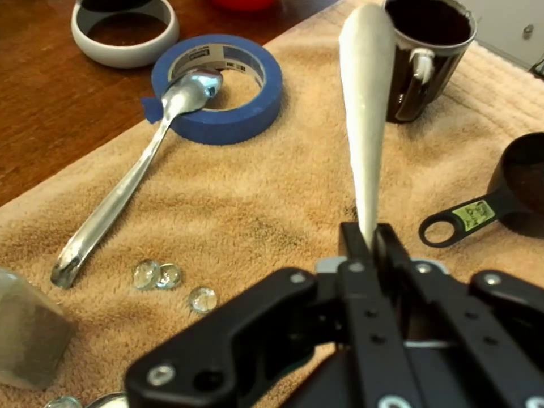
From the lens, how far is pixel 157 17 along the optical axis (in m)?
0.425

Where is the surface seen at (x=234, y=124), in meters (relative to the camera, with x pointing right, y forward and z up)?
(-0.029, 0.328, 0.063)

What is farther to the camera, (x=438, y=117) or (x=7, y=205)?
(x=438, y=117)

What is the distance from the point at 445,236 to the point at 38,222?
28.4 centimetres

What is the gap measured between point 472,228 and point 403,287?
18.3cm

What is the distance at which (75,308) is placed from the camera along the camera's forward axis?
0.267 meters

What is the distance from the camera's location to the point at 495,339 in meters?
0.087

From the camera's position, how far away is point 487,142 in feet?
1.202

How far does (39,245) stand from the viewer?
28.4 centimetres

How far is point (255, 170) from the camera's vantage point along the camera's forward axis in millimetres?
335

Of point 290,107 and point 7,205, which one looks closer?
point 7,205

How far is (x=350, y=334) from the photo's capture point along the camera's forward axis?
90mm

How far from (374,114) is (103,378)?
0.698ft

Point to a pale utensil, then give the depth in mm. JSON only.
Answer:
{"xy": [367, 96], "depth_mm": 173}

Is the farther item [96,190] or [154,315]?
[96,190]

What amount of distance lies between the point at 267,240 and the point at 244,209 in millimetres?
29

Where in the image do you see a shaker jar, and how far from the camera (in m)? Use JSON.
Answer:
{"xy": [18, 334], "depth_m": 0.200}

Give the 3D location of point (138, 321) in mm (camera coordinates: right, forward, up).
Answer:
(-84, 266, -74)

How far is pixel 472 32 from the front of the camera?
312mm
